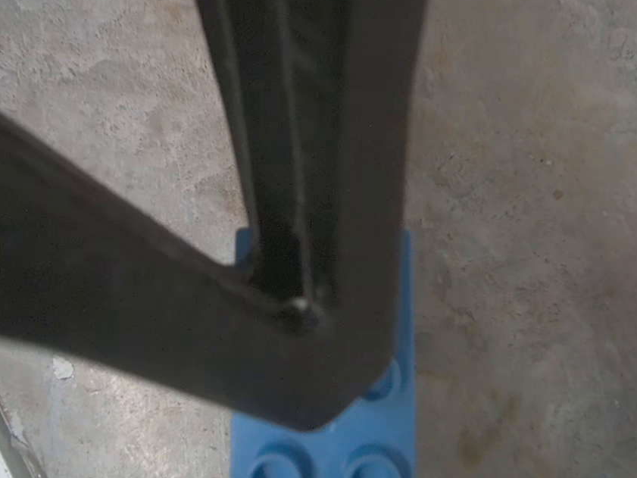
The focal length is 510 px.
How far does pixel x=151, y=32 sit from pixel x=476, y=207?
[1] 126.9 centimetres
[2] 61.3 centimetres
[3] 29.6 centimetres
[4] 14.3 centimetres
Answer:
4
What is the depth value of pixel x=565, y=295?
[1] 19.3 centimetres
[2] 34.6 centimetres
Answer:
1
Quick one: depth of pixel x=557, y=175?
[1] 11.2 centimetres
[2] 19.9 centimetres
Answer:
2
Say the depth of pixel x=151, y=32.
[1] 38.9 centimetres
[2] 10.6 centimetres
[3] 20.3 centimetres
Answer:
3
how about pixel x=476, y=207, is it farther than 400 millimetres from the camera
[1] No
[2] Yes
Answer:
1
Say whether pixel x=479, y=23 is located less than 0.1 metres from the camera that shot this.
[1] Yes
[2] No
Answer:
2
